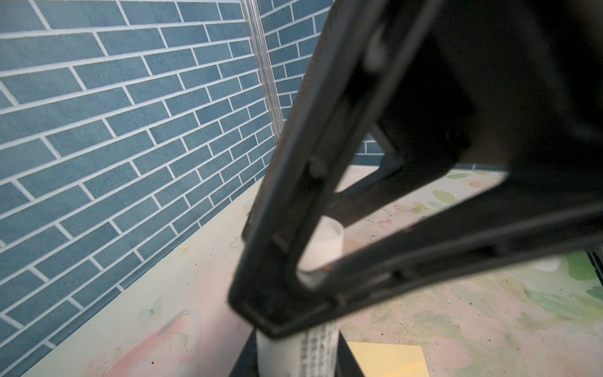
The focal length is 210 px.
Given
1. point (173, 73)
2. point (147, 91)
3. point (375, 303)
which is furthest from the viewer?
point (173, 73)

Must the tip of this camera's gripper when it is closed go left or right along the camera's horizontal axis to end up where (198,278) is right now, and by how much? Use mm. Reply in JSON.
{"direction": "left", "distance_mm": 194}

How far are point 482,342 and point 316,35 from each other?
2.278ft

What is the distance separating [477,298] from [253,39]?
79.8 centimetres

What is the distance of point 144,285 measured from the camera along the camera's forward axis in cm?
45.3

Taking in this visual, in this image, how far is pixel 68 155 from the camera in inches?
14.85

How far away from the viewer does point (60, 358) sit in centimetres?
36.0

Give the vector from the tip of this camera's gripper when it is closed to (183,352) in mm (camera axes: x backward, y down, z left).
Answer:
(-225, 155, 165)

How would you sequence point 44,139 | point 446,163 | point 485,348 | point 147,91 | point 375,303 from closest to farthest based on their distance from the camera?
point 375,303
point 446,163
point 485,348
point 44,139
point 147,91

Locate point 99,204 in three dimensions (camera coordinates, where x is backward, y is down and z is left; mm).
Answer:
(-421, -4, 386)

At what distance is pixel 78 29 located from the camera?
0.37 meters

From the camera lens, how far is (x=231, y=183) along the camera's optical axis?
0.67 meters

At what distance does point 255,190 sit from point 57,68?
45.6cm

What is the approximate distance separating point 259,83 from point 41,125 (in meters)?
0.54

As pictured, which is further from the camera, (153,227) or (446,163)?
(153,227)

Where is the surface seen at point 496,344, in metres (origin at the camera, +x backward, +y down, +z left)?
(-0.242, 0.148, -0.234)

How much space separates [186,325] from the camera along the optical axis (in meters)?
0.35

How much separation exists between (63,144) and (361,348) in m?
0.57

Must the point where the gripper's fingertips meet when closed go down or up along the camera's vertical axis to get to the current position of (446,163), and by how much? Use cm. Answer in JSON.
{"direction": "up", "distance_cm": 6.6}

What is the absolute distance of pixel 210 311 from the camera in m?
0.36

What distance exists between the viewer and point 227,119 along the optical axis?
24.75 inches

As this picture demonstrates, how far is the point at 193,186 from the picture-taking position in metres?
0.57

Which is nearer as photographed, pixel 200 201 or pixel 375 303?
pixel 375 303

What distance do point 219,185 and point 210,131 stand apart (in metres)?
0.15

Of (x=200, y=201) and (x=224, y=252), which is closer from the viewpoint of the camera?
(x=224, y=252)

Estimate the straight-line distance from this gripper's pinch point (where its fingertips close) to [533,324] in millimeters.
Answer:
334

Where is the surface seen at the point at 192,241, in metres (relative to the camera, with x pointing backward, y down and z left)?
(-0.537, 0.084, 0.257)
